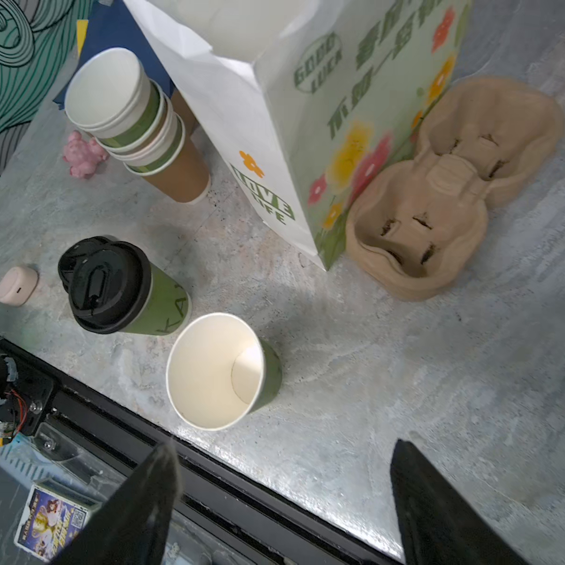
Which object has less sideways clearance from the picture's right border, the brown pulp cup carrier at <493, 128> or the black sip lid at <104, 267>?
Answer: The brown pulp cup carrier
A mislabeled point sits on the brown pulp cup carrier at <493, 128> although it was supposed to mark the black sip lid at <104, 267>. Is the mistake an offset to the right or left?
Answer: Right
